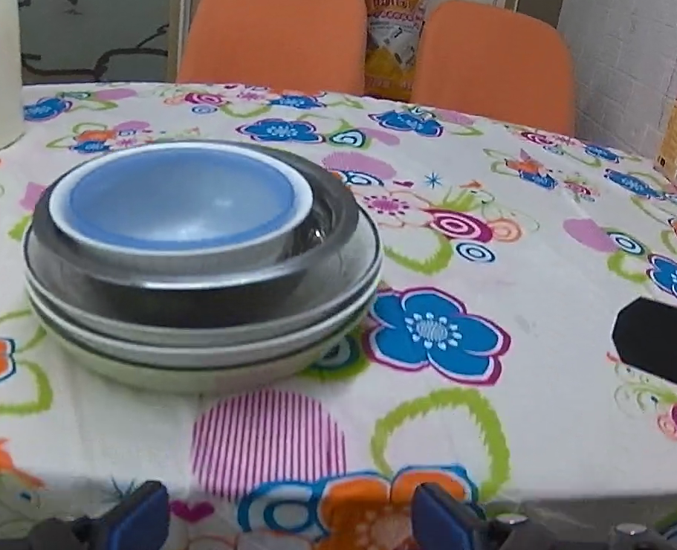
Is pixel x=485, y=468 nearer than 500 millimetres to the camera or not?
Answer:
yes
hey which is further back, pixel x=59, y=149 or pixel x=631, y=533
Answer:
pixel x=59, y=149
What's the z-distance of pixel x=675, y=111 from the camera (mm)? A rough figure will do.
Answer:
658
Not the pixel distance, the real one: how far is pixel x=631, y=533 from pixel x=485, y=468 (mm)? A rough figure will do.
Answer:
127
